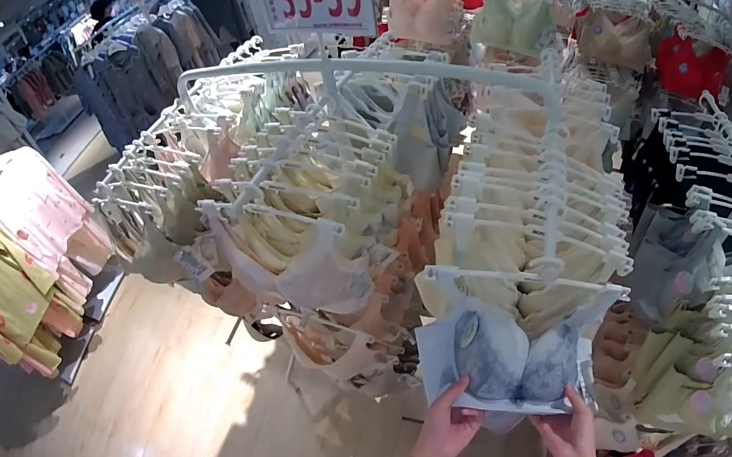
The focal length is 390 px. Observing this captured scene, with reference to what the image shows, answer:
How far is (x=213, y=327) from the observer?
1.83 m

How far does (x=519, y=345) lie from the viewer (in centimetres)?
46.3

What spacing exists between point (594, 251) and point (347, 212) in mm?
361

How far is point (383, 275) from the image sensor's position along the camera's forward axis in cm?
89.0

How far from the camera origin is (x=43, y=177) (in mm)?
1435

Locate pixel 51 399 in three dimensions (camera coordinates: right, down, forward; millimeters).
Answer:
(-1994, 926, 1658)

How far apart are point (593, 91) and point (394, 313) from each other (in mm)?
707

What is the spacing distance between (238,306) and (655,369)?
39.75 inches

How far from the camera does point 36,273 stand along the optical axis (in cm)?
131.8

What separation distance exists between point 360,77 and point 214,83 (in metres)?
0.38

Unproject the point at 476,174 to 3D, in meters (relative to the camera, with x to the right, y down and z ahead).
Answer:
(0.162, -0.083, 0.565)

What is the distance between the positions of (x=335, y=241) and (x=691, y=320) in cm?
56.3

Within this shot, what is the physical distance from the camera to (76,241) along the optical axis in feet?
5.69

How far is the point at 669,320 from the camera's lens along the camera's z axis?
481 millimetres

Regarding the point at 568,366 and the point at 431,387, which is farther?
the point at 431,387

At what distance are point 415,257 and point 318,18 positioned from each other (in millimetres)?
666

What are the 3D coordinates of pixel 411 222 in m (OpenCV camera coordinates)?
(0.114, -0.017, 0.996)

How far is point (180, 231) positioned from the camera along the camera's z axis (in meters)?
0.74

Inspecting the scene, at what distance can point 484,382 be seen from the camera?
1.529 ft
